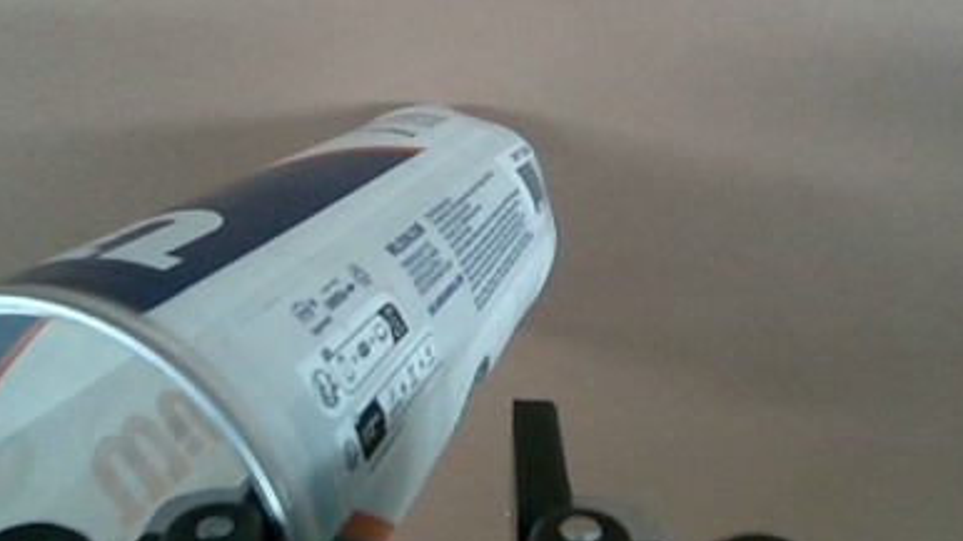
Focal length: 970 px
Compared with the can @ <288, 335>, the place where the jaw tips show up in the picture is lower.
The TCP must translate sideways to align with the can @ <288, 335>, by 1.5 cm left.
